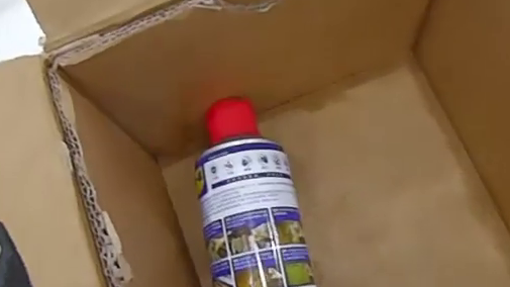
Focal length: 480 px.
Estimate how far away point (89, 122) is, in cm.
24.5
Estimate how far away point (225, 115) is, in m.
0.326
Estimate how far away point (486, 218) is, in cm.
34.0
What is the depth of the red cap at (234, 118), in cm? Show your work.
Physical size ≈ 3.4 cm
Opposite edges: (206, 124), (255, 114)
Apparent size = √((255 − 206)² + (124 − 114)²) = 50 px
Distance from the camera = focal length × physical size ÷ apparent size = 480 × 3.4 ÷ 50 = 32.6 cm
